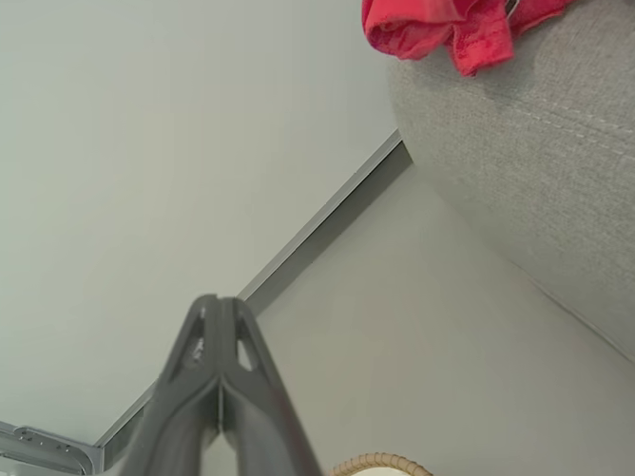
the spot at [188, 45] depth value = 56.4 centimetres
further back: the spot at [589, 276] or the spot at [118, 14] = The spot at [118, 14]
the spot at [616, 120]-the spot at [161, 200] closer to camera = The spot at [616, 120]
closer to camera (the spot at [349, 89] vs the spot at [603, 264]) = The spot at [603, 264]
